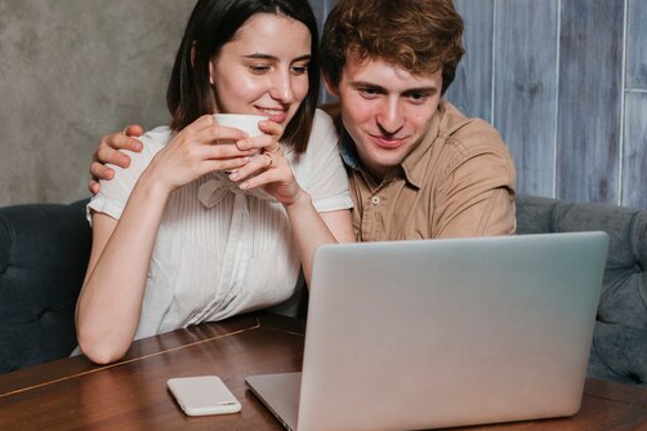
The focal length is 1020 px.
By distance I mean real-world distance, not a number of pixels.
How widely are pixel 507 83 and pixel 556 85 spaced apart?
140 mm

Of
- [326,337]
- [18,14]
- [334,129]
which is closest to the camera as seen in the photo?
[326,337]

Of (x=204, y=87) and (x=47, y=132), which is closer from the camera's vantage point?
(x=204, y=87)

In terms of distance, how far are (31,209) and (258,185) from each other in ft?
2.60

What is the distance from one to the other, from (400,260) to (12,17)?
159 centimetres

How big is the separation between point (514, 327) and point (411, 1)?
74cm

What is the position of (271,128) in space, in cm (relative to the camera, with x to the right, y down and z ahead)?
(-8, -13, 153)

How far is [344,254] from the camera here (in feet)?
3.67

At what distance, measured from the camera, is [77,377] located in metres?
1.45

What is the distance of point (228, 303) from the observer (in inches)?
73.1

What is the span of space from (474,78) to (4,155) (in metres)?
1.19

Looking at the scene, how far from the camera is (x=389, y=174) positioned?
193cm

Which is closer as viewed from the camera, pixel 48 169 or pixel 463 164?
pixel 463 164

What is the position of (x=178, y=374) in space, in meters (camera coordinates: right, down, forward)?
(-0.21, 0.23, 1.45)

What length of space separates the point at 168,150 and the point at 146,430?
551mm

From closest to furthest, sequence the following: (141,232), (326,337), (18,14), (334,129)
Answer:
1. (326,337)
2. (141,232)
3. (334,129)
4. (18,14)

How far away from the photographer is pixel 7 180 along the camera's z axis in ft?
8.05

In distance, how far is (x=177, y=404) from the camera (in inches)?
52.4

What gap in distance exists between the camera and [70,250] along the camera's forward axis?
7.24 feet

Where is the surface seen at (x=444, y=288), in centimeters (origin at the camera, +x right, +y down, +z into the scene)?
(14, 8, 117)

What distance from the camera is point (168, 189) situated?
1634 millimetres

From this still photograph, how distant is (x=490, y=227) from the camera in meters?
1.75

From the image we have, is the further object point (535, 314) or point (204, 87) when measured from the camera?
point (204, 87)
